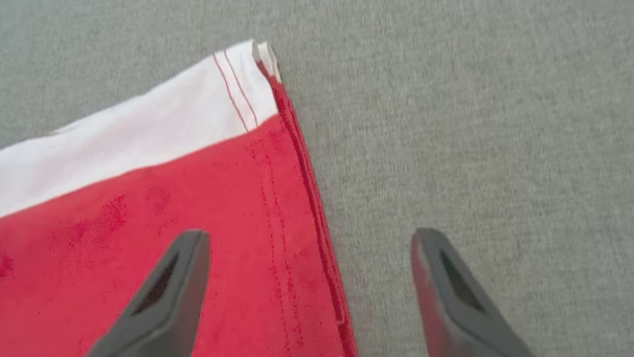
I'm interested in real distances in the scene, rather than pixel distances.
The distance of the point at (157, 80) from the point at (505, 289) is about 17.2 cm.
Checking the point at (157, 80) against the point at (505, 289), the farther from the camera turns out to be the point at (157, 80).
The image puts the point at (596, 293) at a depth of 16.1 cm.
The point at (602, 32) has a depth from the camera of 19.2 cm.
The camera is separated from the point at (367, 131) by 19.9 cm.
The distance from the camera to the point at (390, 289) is 17.7 cm.
